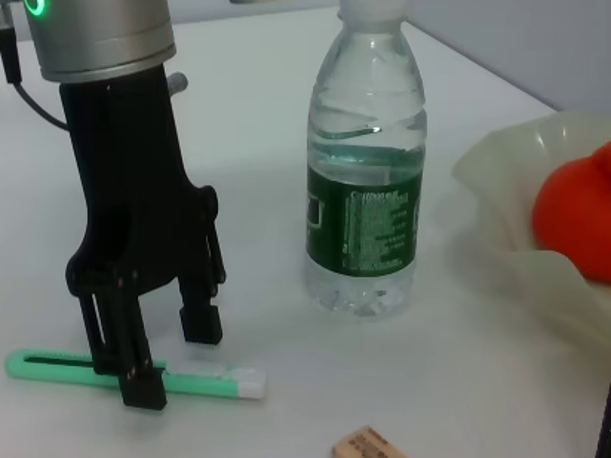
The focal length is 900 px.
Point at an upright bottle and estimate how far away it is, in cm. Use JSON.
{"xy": [367, 153], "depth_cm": 43.2}
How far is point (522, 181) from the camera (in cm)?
54.8
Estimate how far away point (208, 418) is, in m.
0.41
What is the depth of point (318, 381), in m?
0.43
